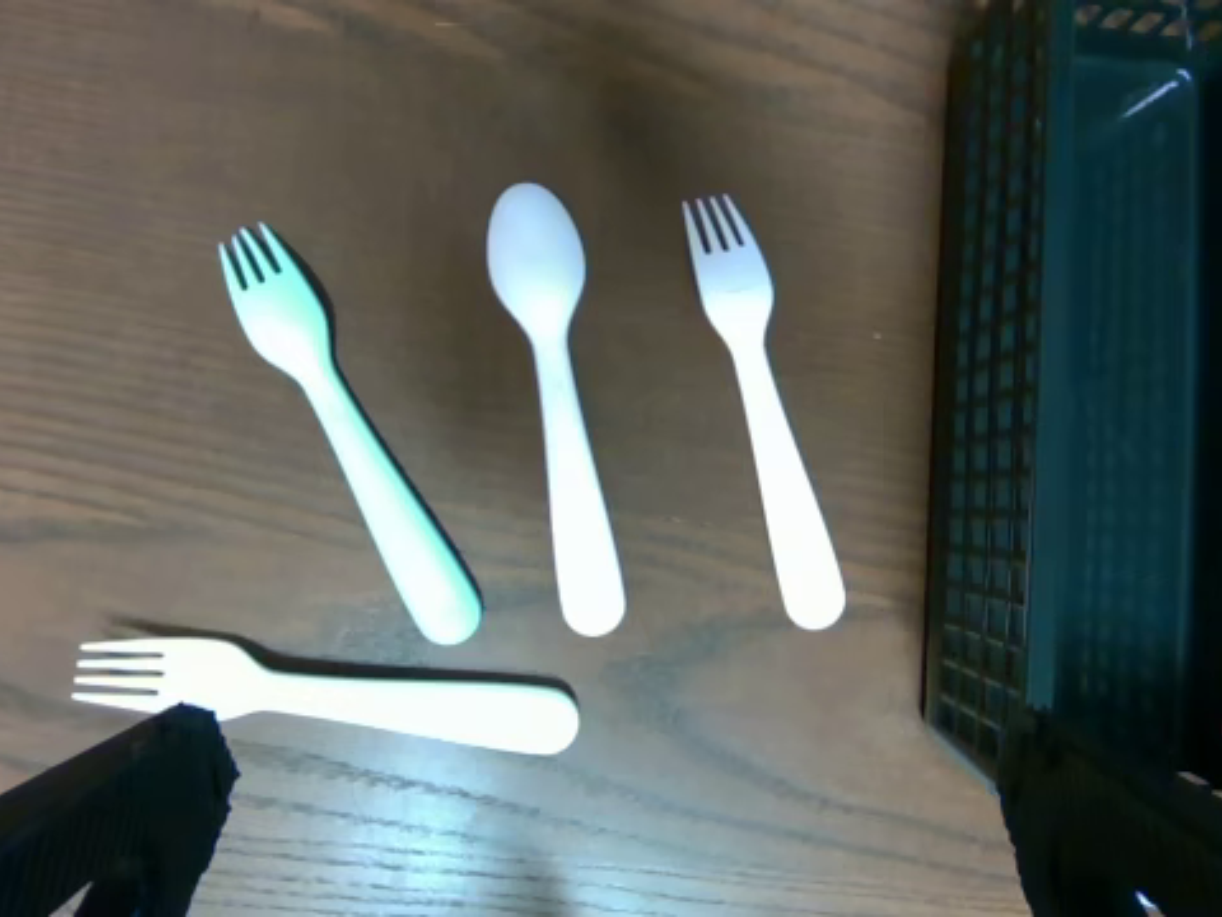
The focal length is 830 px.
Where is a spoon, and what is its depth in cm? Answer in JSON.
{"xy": [533, 243], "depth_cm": 28.7}
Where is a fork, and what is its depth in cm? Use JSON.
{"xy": [731, 268], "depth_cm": 29.4}
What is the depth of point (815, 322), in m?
0.303
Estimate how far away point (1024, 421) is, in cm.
24.3
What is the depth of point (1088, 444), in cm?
30.7
